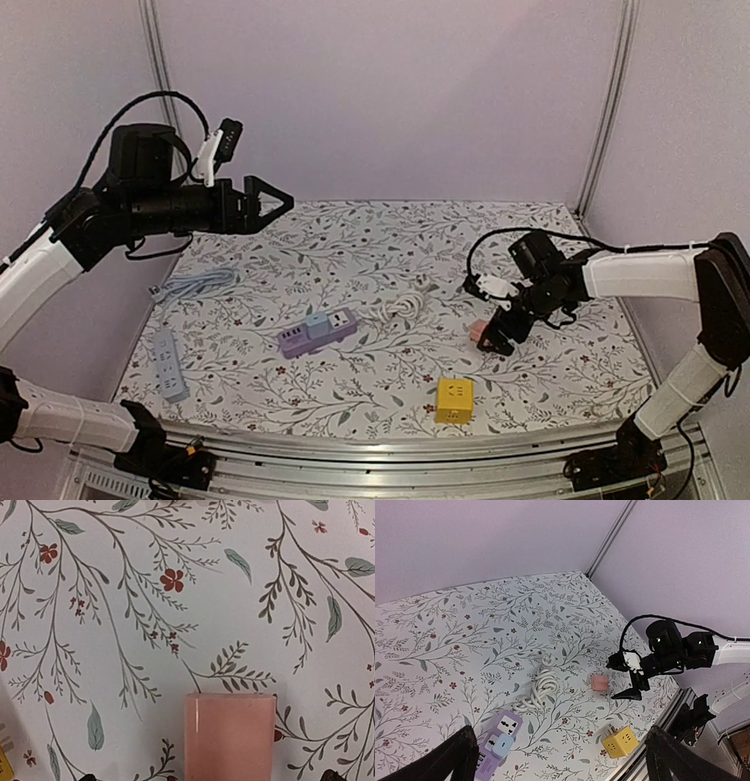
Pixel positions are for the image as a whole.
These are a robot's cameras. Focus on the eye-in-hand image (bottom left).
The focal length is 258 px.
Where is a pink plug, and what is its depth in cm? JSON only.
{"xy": [229, 739], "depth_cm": 10.7}
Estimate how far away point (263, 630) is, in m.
0.137
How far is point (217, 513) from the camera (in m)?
0.141
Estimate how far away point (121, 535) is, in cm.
13.9
